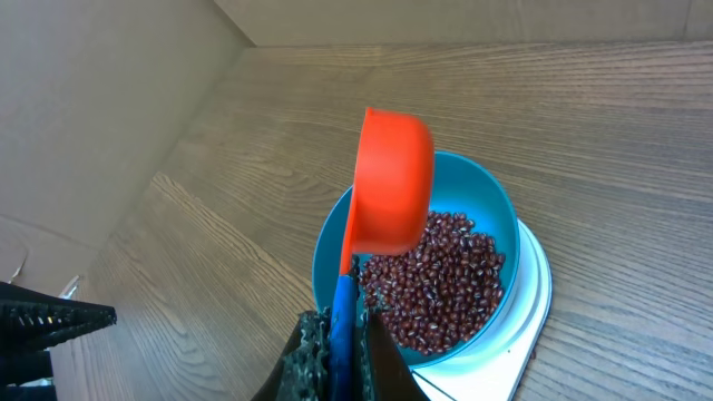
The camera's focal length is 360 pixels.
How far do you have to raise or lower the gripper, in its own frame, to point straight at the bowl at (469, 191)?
Down: 1.9 in.
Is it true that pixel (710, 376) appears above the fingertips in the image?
No.
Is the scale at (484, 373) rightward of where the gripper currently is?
Yes.
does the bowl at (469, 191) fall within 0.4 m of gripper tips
Yes.
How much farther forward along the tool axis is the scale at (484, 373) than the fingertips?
4.8 in.
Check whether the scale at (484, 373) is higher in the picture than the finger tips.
No.
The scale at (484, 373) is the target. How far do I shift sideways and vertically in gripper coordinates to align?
Right: 3.9 in; down: 6.4 in.
